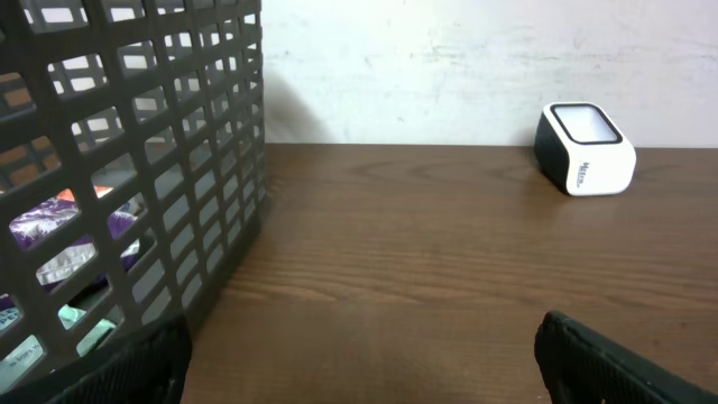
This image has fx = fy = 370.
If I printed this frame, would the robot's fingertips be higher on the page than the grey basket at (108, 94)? No.
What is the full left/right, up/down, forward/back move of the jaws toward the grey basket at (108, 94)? Should be 110 millimeters to the left, 45 millimeters up and 91 millimeters forward.
